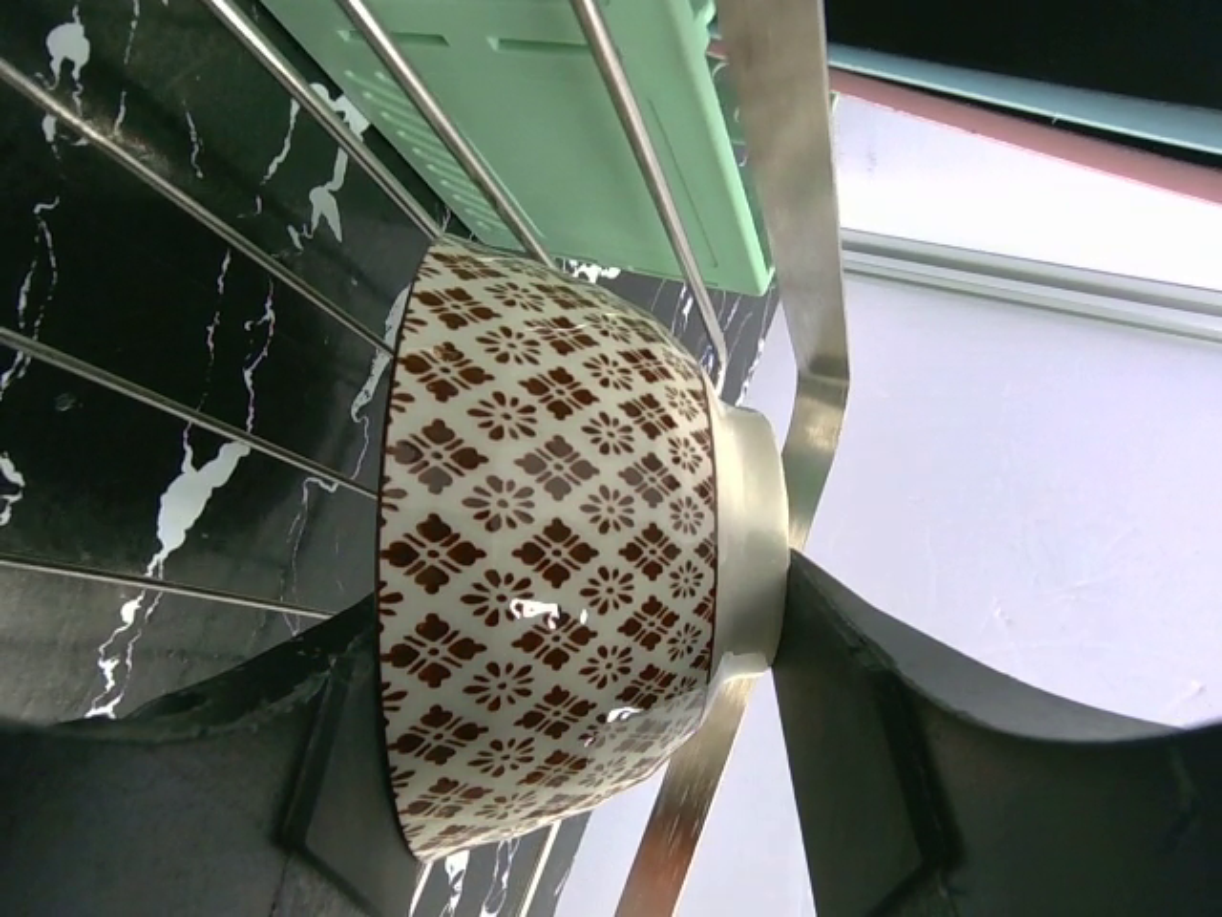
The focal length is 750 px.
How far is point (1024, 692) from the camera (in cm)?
8.0
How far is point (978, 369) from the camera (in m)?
0.571
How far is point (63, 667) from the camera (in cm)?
14.6
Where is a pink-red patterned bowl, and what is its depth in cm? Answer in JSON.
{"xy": [583, 564], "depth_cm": 9.7}
